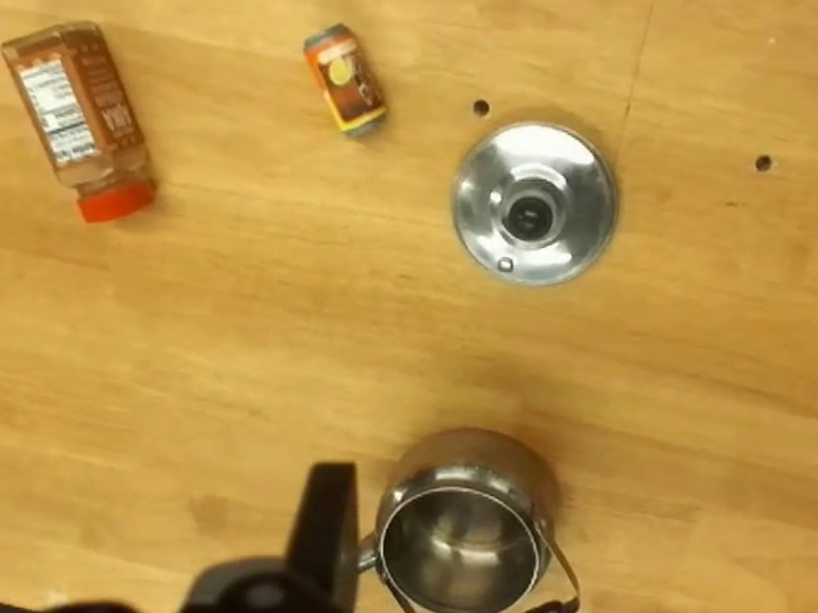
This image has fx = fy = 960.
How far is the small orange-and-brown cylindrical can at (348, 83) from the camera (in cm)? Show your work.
Actual size ≈ 5.4 cm
Edge pixels: (323, 32), (369, 126)
Apparent size = √((369 - 323)² + (126 - 32)²) = 105 px
Depth = focal length · actual size / apparent size = 960 · 5.4 / 105 = 49.4 cm
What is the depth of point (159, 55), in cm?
56.3
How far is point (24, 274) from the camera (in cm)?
64.0
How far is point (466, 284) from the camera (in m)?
0.591
